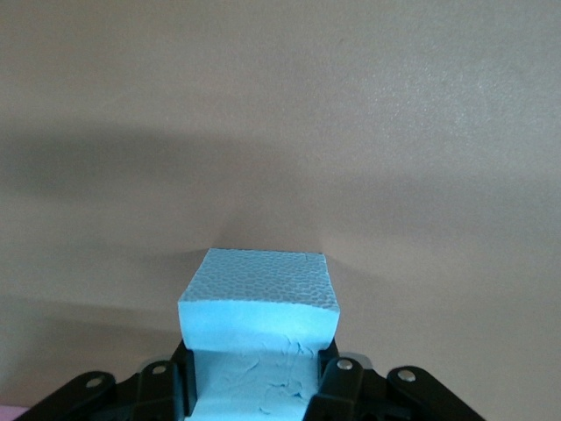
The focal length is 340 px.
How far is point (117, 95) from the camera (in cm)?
16.0
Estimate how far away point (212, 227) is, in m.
0.174
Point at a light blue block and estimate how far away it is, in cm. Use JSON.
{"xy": [259, 310], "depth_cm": 11.9}
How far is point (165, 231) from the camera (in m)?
0.175
